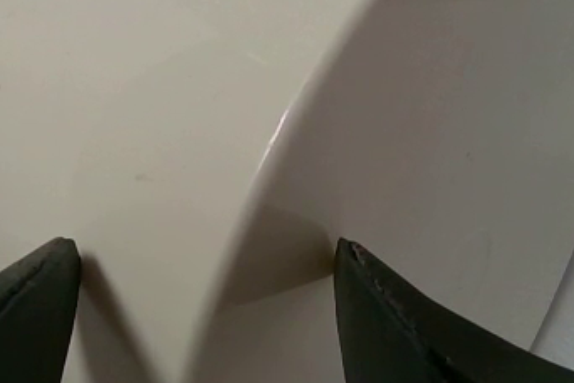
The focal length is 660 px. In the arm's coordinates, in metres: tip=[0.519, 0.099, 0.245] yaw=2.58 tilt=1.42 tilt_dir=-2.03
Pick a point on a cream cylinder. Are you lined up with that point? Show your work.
Cream cylinder: at (207, 73)
Where the gripper would land if it went straight down: (207, 256)
Error right in the image ≈ 0.014 m
Error up in the image ≈ 0.032 m
Image right, in the arm's axes = (cos(yaw), sin(yaw)) = (cos(2.58), sin(2.58)) = (-0.846, 0.533)
Image up, in the arm's axes = (-sin(yaw), cos(yaw)) = (-0.533, -0.846)
Move = error right × image right + error up × image up = 0.014 × (-0.846, 0.533) + 0.032 × (-0.533, -0.846) = (-0.029, -0.020) m
New position = tip + move = (0.519, 0.099) + (-0.029, -0.020) = (0.490, 0.079) m
Distance to move = √((-0.029)² + (-0.020)²) = 0.035 m
Lined up (within 0.02 m)? 0.035 ≥ 0.02, so no
